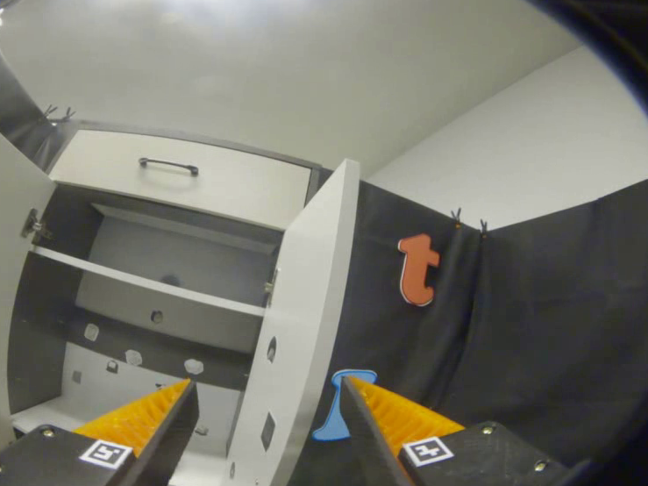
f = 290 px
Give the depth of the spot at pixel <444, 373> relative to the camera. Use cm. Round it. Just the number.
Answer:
76
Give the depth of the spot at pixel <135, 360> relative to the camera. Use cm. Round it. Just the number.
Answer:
52
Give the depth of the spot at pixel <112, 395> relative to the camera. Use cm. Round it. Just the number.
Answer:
46
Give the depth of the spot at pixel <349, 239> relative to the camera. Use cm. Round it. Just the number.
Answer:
22
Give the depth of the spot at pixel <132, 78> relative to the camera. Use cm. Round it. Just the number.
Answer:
139
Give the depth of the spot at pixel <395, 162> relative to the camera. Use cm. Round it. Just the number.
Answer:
228
